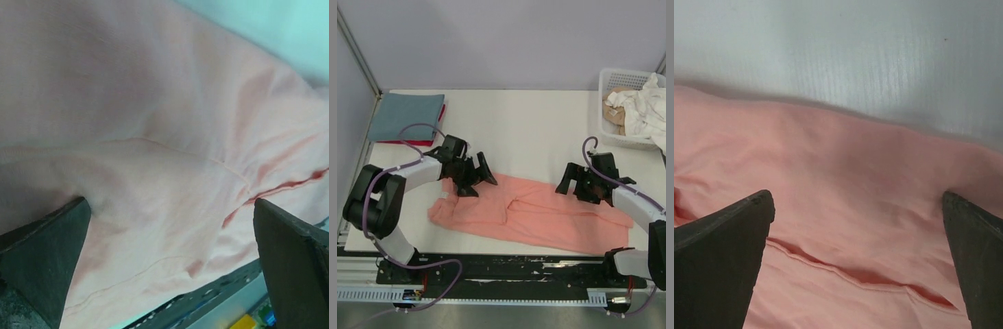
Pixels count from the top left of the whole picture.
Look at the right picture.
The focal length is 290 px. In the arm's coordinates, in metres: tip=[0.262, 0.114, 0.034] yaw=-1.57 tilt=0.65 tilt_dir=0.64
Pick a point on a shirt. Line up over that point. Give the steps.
Shirt: at (857, 158)
Where the gripper would land: (873, 185)
Gap right in the image ≈ -0.010 m
Gap up in the image ≈ 0.015 m
Image right, in the arm's axes = (cos(yaw), sin(yaw)) = (cos(-1.57), sin(-1.57)) = (0.001, -1.000)
Image up, in the arm's axes = (-sin(yaw), cos(yaw)) = (1.000, 0.001)
Move = gap right × image right + gap up × image up = -0.010 × (0.001, -1.000) + 0.015 × (1.000, 0.001) = (0.015, 0.010) m
Target = tip + move = (0.262, 0.114) + (0.015, 0.010) = (0.277, 0.124) m
Distance to move = √(0.015² + 0.010²) = 0.018 m
Lined up to begin with (within 0.02 m)? 0.018 < 0.02, so yes
